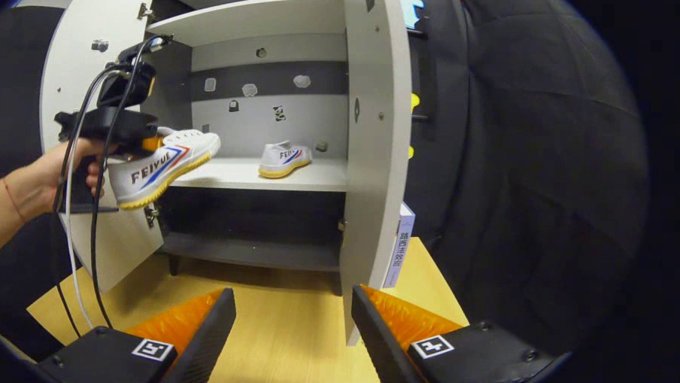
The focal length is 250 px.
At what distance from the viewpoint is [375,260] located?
21.9cm

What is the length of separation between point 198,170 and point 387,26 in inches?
21.74

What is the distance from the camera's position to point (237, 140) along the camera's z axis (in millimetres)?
684

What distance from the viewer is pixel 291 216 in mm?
719

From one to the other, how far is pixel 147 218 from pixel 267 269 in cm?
36.4

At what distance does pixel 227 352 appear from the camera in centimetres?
33.8

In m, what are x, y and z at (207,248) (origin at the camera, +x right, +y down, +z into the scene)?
(-0.314, 0.162, 0.501)

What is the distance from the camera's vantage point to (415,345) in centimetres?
7.5

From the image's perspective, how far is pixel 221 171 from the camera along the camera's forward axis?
51.8 centimetres

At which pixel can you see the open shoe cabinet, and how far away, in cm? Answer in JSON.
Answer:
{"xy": [252, 20], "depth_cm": 41.7}

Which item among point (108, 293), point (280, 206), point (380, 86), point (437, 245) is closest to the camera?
point (380, 86)

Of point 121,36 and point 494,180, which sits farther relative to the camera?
point 494,180

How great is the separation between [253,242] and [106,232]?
354mm

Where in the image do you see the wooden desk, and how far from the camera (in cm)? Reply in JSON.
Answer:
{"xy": [289, 359], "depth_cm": 35.6}

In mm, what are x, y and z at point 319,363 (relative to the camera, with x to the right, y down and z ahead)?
(-16, 378, 355)

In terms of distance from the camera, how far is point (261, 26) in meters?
0.466

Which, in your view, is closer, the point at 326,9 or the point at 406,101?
the point at 406,101

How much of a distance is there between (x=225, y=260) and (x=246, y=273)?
14.1 cm

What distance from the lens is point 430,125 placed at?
0.915 metres
